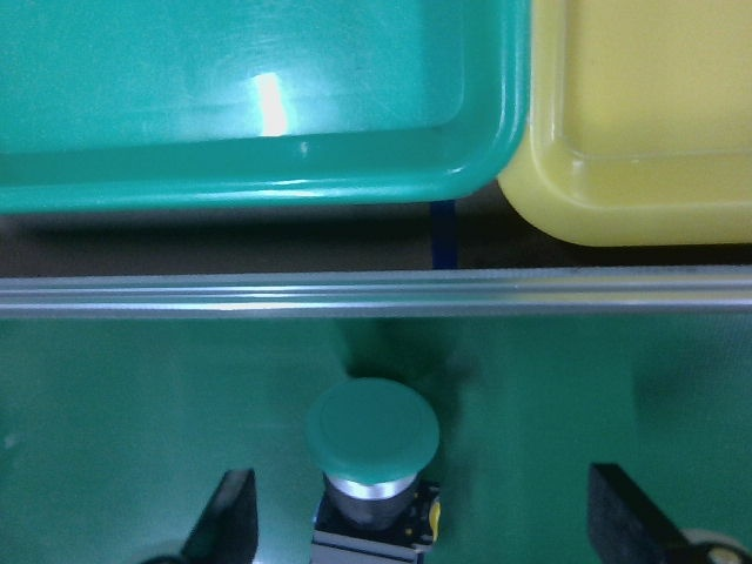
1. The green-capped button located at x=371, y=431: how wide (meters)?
0.04
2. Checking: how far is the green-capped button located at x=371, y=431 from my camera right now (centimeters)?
16
